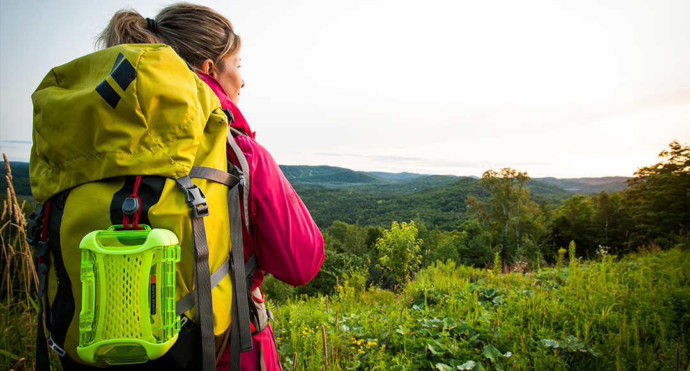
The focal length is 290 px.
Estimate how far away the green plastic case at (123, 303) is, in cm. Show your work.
Opposite edges: (121, 224), (121, 364)
Real size ≈ 31.6 cm
Size in the image = 364 - 224 = 140 px
Depth = focal length * real size / size in the image = 290 * 31.6 / 140 = 65.5 cm
